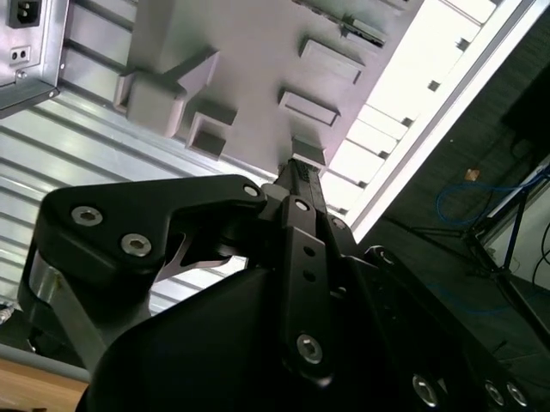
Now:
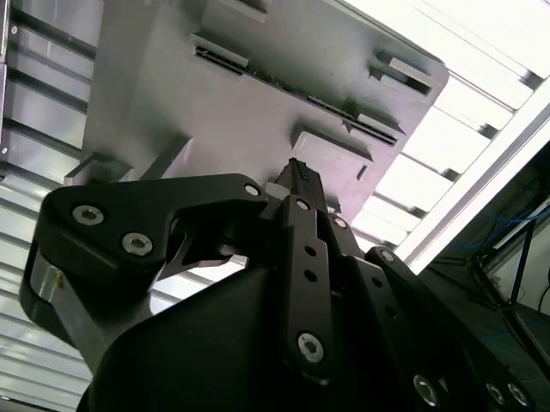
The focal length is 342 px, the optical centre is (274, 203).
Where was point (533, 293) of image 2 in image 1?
[527, 264]
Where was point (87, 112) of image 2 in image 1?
[132, 32]
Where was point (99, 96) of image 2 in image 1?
[144, 14]
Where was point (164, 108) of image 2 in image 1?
[196, 24]
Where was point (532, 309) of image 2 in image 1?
[526, 280]
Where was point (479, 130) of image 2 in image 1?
[455, 45]
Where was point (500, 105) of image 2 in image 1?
[470, 19]
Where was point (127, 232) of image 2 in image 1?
on the gripper
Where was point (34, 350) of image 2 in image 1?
hidden
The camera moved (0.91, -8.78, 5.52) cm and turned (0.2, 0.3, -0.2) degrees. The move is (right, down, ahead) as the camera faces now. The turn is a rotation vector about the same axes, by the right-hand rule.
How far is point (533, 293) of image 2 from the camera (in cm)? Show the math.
In image 1: (527, 264)
Lens distortion: small
Without the rotation = (527, 264) rotated by (-0.2, -0.3, 0.2) degrees = (524, 266)
Parallax in y = 266 - 293 = -27 px
Pixels from centre = 266 - 203 = 63 px
Depth = (focal length · move down - pixels from centre · move ahead) / parallax = (342 · (-8.78) - 63 · 5.52) / (-27) = (-3002.76 - 347.76) / (-27) = -3350.52 / (-27) = 124.1 cm
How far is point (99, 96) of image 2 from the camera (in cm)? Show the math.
In image 1: (144, 14)
Lens distortion: small
Without the rotation = (144, 14) rotated by (-0.2, -0.3, 0.2) degrees = (143, 15)
Parallax in y = 15 - 96 = -81 px
Pixels from centre = 15 - 203 = -188 px
Depth = (focal length · move down - pixels from centre · move ahead) / parallax = (342 · (-8.78) - (-188) · 5.52) / (-81) = (-3002.76 - (-1037.76)) / (-81) = -1965 / (-81) = 24.3 cm
